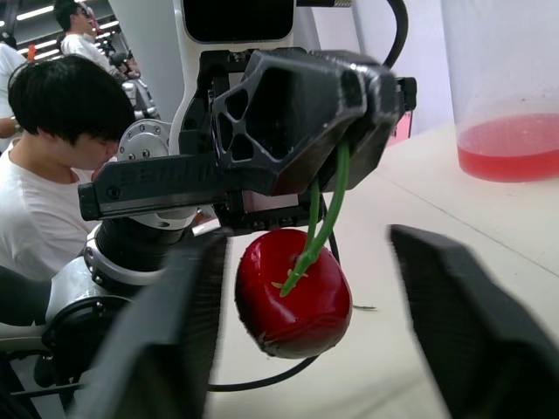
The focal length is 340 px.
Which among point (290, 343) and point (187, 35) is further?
point (187, 35)

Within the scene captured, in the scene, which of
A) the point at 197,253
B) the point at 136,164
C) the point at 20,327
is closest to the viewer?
the point at 197,253

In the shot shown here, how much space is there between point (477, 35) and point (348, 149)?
461 mm

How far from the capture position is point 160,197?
0.119 metres

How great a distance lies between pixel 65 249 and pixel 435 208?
2.589ft

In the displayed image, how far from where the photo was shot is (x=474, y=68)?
439 mm

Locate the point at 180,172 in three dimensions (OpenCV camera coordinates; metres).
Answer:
(-0.035, -0.013, 0.118)

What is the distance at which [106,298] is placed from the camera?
24.3 centimetres

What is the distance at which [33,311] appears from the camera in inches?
9.56

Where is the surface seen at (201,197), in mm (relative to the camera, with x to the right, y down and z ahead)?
(-28, -5, 122)

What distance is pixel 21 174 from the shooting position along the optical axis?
0.768 m

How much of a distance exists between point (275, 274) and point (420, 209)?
46.0cm

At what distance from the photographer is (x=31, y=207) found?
0.756 meters

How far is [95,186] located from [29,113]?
2.482 ft

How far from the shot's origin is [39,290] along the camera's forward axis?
9.98 inches

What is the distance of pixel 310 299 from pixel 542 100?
1.592 ft

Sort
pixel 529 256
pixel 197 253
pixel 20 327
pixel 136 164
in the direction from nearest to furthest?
pixel 197 253 → pixel 136 164 → pixel 20 327 → pixel 529 256

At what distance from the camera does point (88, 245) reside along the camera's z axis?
24.9 centimetres

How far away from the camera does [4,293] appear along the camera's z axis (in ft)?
0.766

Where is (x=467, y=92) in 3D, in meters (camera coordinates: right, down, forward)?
(0.258, -0.163, 0.465)

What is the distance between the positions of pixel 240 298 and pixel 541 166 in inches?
20.37

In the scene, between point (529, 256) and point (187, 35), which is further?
point (529, 256)

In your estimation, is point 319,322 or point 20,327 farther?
point 20,327
